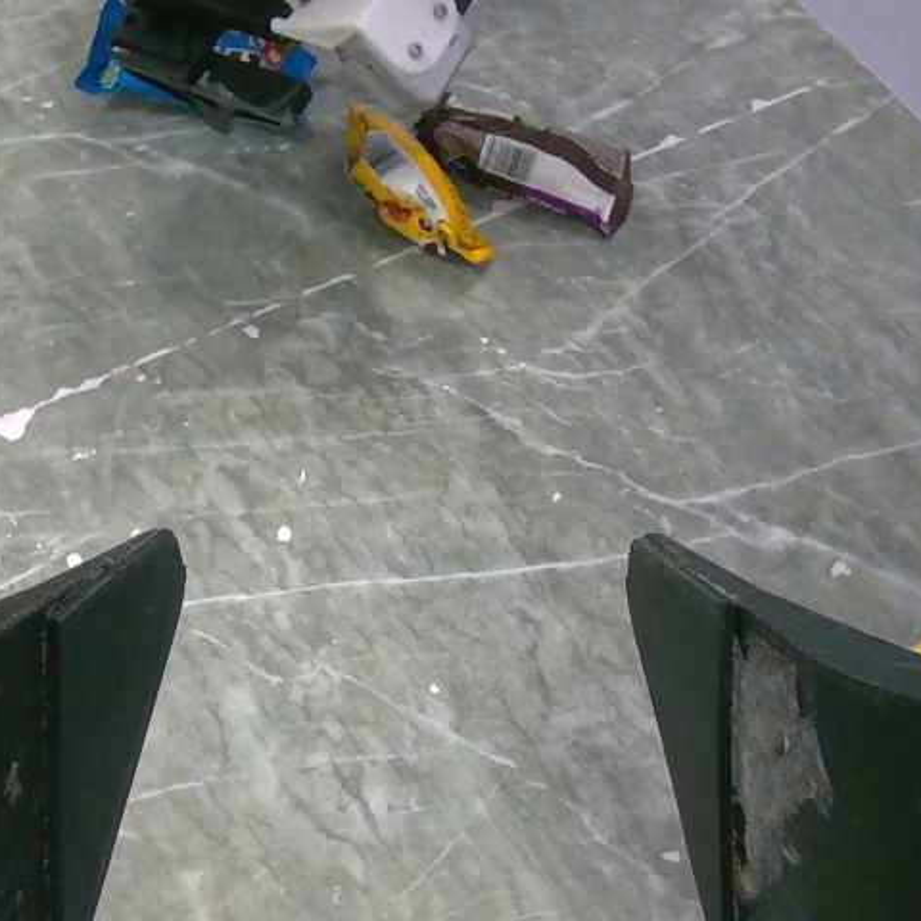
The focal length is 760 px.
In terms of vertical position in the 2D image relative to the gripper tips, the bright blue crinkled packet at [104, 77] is further up.
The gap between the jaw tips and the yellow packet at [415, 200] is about 28.2 centimetres.
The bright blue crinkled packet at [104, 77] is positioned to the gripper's left.
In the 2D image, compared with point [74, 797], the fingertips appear higher.
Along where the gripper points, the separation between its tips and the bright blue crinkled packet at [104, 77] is 36.7 centimetres.
